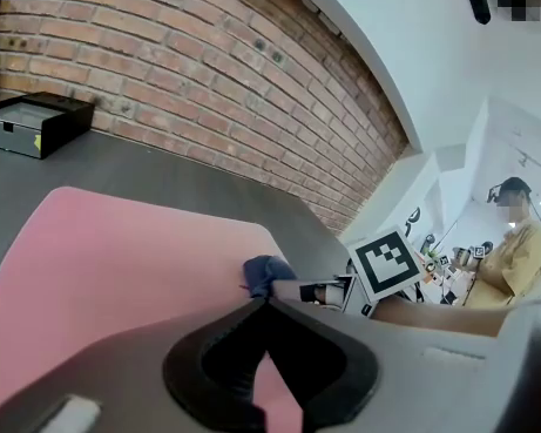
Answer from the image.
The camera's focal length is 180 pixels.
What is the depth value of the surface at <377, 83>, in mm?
661

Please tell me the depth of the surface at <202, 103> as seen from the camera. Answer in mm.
479

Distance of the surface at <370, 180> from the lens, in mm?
1082

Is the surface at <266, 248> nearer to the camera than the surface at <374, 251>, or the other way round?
surface at <374, 251>

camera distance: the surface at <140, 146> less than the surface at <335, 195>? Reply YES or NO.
YES

